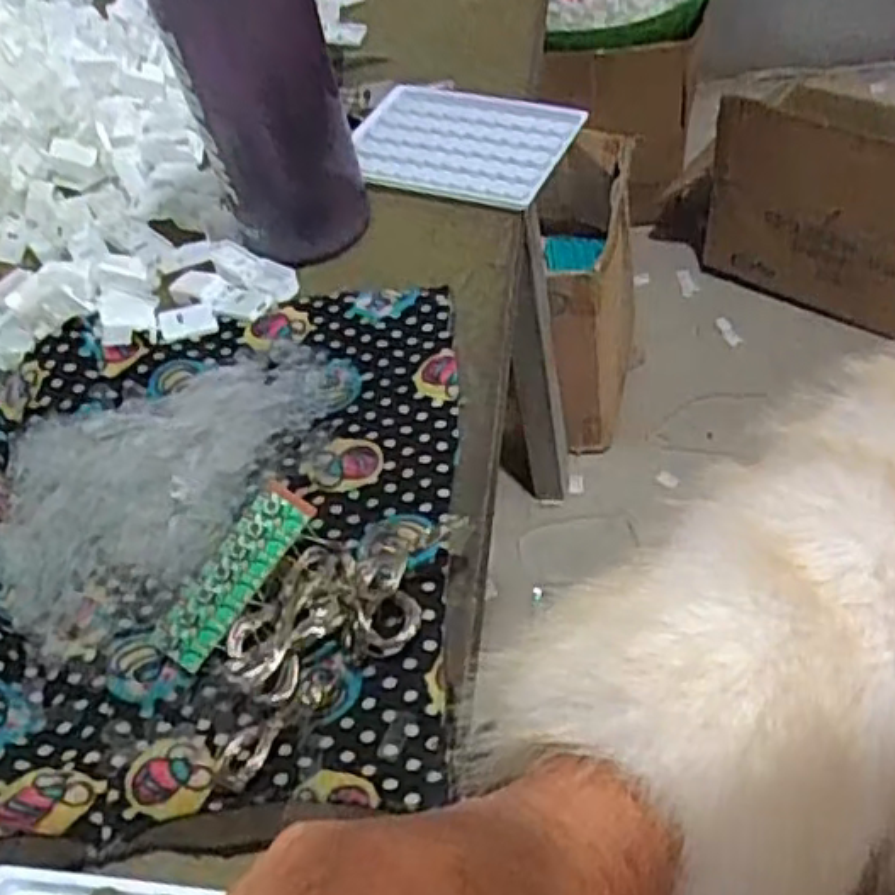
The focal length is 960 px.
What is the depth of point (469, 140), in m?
0.574
